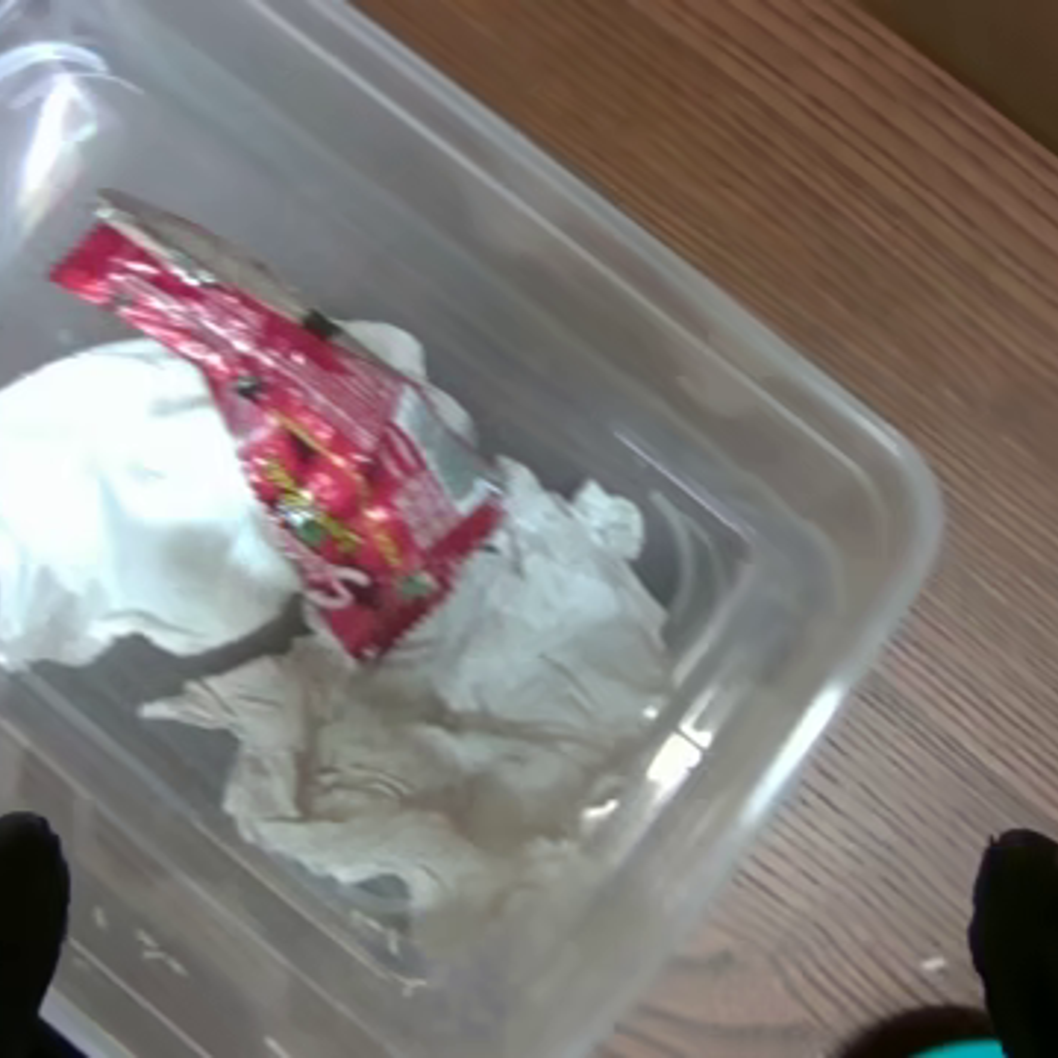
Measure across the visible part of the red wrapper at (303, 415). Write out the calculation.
True span: about 12.6 cm
Edge pixels: (140, 204), (442, 595)
Span in pixels = sqrt((442 - 140)^2 + (595 - 204)^2) = 494 px
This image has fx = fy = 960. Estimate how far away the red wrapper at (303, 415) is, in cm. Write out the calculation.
Distance = focal length * true span / span in pixels = 960 * 12.6 / 494 = 24.5 cm
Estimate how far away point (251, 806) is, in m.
0.259
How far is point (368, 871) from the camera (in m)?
0.263
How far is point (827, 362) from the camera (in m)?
0.295
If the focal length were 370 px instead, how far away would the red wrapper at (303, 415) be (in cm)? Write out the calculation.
Distance = focal length * true span / span in pixels = 370 * 12.6 / 494 = 9.4 cm
